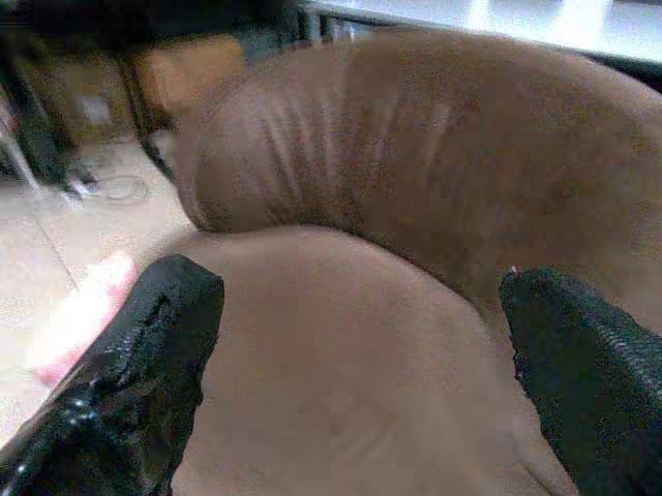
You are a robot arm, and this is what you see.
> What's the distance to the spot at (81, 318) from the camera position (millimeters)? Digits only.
721
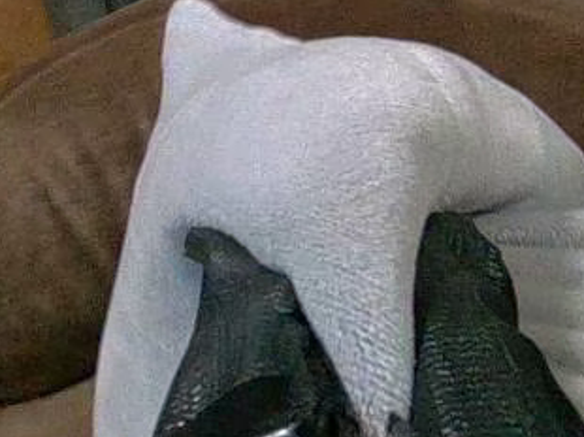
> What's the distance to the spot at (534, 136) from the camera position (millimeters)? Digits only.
126
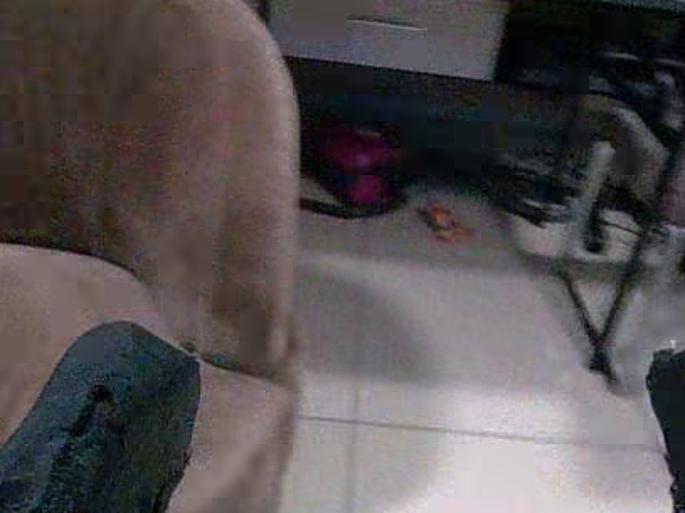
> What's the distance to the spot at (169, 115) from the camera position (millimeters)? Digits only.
748
